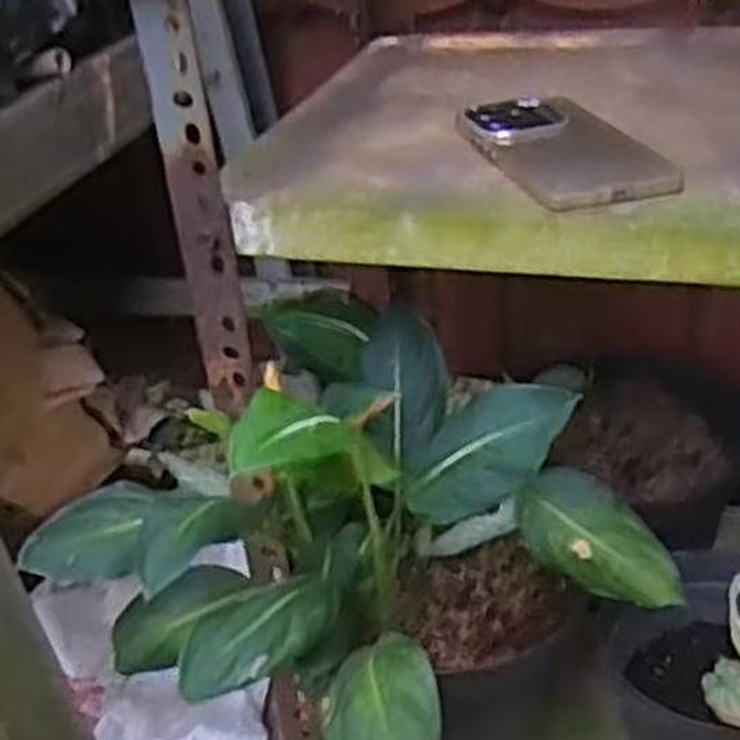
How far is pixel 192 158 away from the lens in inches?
23.04

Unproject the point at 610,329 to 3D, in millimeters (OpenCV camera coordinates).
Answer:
(254, -43, 1126)

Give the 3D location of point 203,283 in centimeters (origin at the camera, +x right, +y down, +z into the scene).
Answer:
(-9.6, -5.0, 62.6)

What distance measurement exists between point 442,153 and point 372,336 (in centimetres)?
11.7

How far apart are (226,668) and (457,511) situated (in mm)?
136

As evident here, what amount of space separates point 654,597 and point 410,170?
296 mm

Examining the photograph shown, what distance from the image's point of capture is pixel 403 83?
770 millimetres

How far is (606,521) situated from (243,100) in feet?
1.81

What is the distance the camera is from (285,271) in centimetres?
110.6

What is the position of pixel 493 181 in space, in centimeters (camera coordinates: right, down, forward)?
(6.9, -10.5, 59.3)

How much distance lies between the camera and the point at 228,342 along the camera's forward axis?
638 mm

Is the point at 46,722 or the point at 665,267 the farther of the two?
the point at 46,722

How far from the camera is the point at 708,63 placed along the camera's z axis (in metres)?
0.74

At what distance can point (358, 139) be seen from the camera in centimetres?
67.8

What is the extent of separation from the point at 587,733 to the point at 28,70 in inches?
25.52

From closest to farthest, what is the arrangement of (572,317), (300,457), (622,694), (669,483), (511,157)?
(300,457) → (511,157) → (622,694) → (669,483) → (572,317)

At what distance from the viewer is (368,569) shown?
0.64 m

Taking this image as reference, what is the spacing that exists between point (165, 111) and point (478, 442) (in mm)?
242

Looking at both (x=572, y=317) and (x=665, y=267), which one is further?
(x=572, y=317)

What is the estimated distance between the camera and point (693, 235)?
52.3cm

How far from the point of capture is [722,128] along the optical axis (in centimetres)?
63.9

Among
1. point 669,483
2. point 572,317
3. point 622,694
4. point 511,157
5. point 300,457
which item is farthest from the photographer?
point 572,317

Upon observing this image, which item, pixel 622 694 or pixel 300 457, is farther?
pixel 622 694
